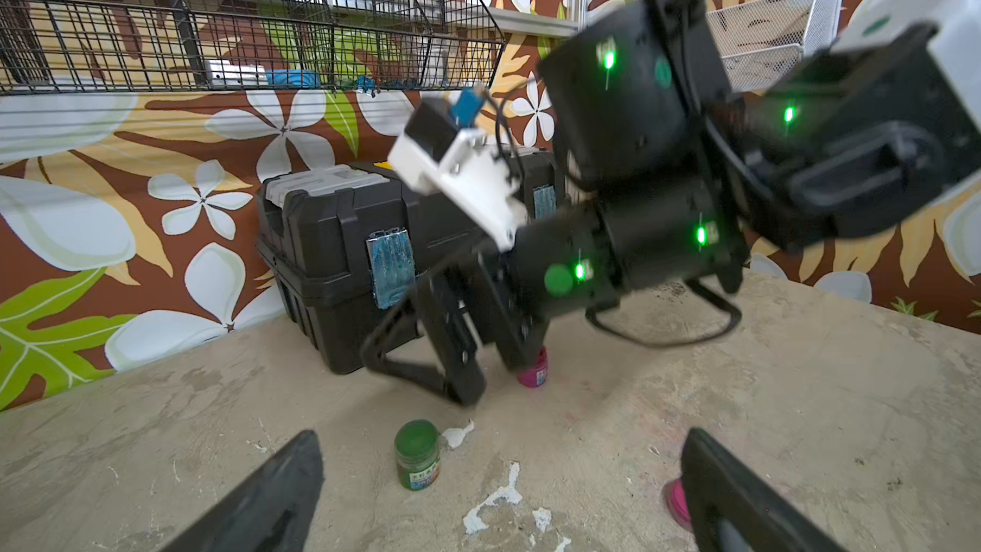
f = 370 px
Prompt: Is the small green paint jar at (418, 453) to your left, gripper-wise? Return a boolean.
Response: true

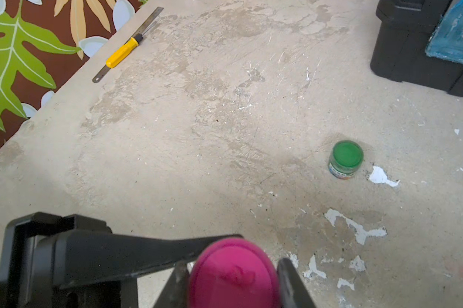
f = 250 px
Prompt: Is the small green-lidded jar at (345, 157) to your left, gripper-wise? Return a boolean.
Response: false

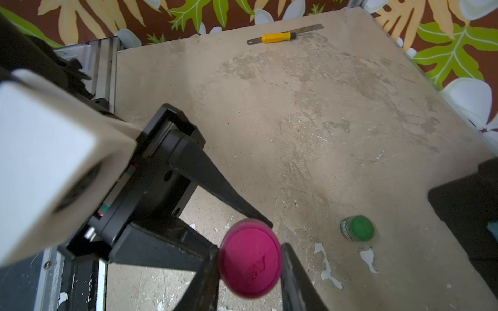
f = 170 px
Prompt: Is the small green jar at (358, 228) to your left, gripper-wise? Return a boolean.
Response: false

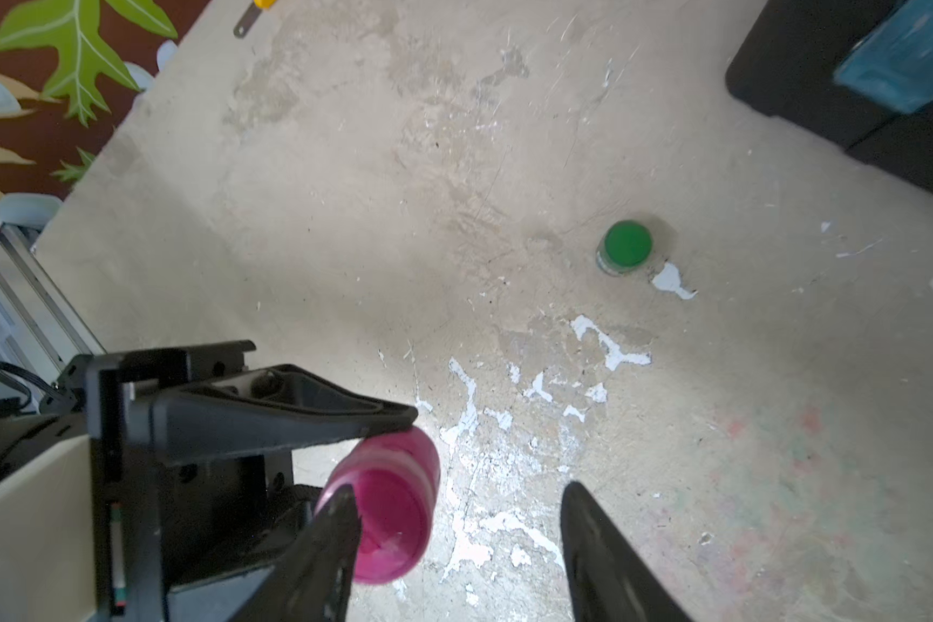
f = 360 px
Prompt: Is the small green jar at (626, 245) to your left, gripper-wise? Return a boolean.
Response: false

